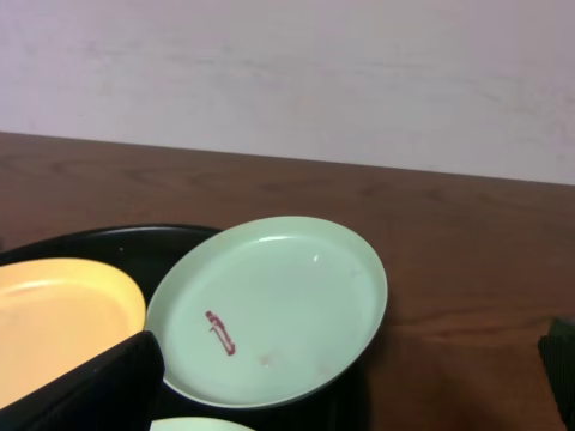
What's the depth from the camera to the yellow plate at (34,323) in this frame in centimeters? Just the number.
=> 30.7
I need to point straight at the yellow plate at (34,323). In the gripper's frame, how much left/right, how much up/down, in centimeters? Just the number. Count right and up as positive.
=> [-24.6, -13.6]
